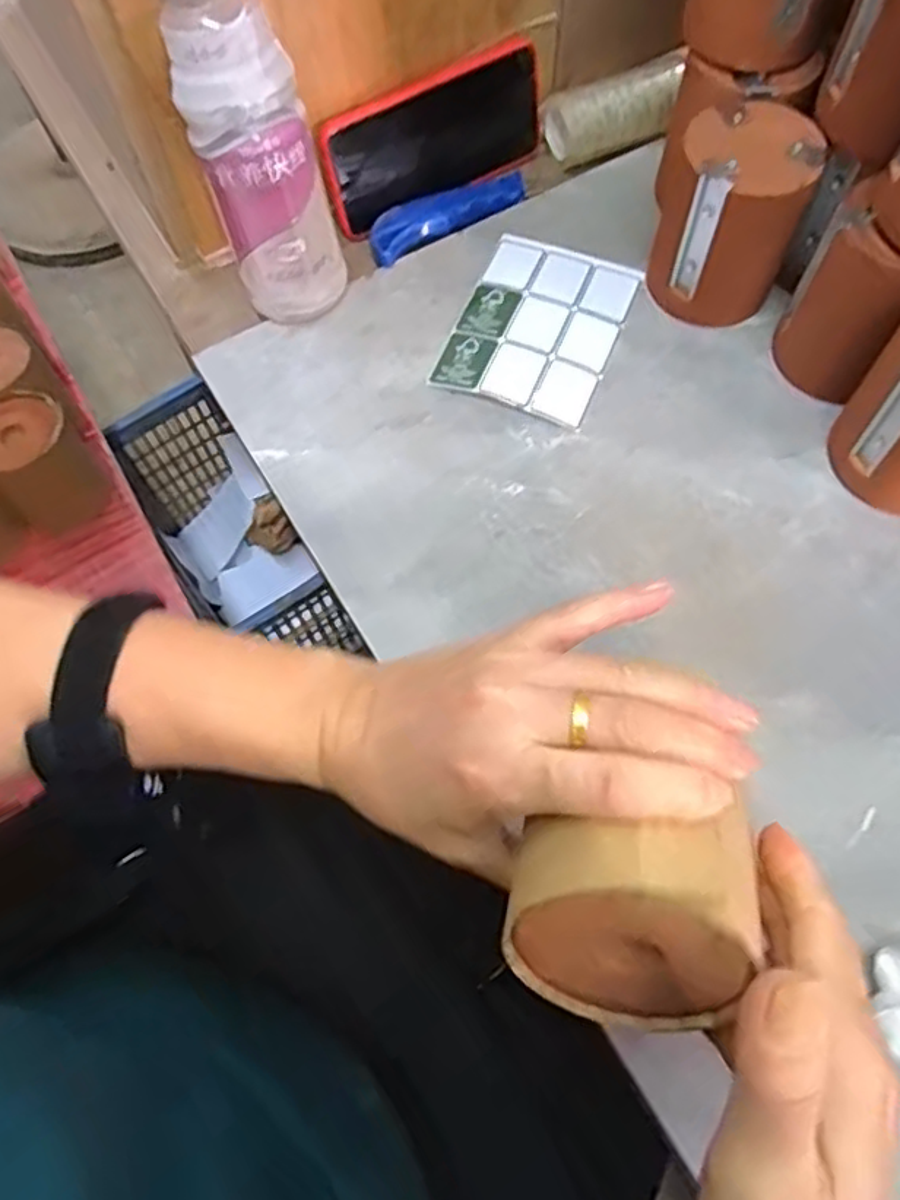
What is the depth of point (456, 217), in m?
0.56
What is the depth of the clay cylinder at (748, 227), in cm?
49.5
